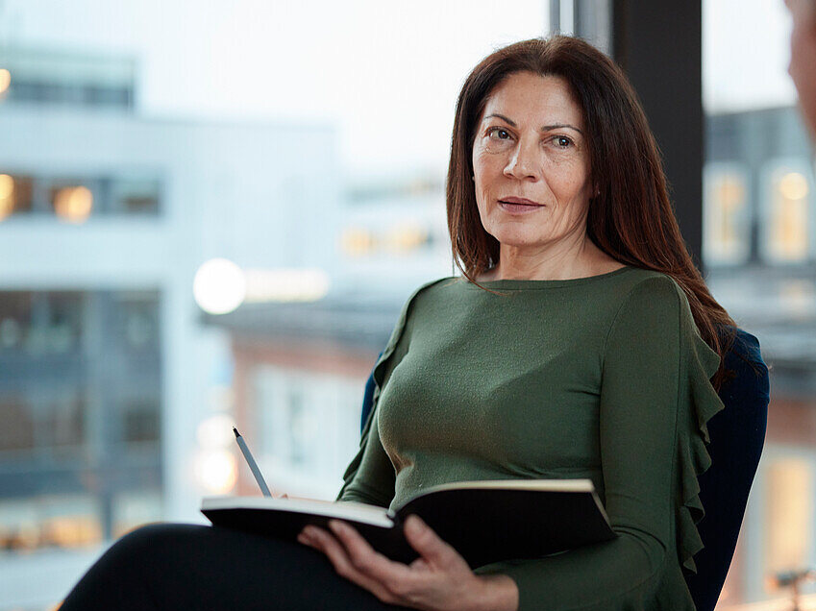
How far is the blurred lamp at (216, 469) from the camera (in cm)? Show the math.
Edge pixels: (216, 449), (216, 494)
Physical size ≈ 11.8 cm
Size in pixels = 494 - 449 = 45 px
Focal length ≈ 1020 px
Distance from the camera = focal length · physical size / size in pixels = 1020 · 11.8 / 45 = 267.5 cm
